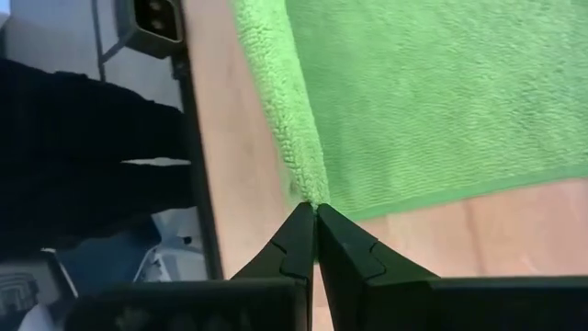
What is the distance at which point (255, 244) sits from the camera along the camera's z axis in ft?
0.747

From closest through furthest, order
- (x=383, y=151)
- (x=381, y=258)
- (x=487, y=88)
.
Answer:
(x=381, y=258) → (x=487, y=88) → (x=383, y=151)

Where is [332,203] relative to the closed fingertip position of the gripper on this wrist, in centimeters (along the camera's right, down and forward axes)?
(1.6, 0.7, 8.8)

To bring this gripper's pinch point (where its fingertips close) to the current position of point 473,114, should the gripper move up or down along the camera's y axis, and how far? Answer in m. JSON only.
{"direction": "up", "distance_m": 0.045}

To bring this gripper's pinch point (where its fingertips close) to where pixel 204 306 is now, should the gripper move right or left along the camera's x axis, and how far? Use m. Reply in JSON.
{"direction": "left", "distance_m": 0.021}

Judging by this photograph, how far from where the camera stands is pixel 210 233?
253 millimetres

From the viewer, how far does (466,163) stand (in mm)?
158

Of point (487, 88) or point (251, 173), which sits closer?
point (487, 88)

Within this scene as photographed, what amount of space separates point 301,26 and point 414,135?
0.367ft

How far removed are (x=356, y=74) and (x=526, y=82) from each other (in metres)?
0.088

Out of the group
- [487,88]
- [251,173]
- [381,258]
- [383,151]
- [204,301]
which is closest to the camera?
[204,301]

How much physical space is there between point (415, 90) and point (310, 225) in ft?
0.407

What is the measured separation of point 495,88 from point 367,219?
9.8 cm

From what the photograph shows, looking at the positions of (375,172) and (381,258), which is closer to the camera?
(381,258)

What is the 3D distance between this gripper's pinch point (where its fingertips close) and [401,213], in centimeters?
8.4

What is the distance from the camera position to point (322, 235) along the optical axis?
9.0cm

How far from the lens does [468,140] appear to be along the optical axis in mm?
157

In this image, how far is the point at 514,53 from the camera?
0.148 meters

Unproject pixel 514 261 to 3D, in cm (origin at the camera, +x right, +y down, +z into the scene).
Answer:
(10.9, 4.8, 14.6)

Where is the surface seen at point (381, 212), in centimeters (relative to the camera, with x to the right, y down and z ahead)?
(5.4, 2.9, 18.0)

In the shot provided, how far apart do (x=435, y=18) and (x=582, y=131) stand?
9.0 cm

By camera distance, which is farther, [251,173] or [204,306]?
[251,173]

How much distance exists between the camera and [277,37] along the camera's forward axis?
15.3 cm

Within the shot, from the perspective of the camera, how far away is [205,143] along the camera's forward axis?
10.20 inches

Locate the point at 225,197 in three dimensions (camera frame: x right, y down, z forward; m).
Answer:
(-0.054, 0.027, 0.245)

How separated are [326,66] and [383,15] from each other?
0.046m

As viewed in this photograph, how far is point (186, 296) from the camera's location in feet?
0.116
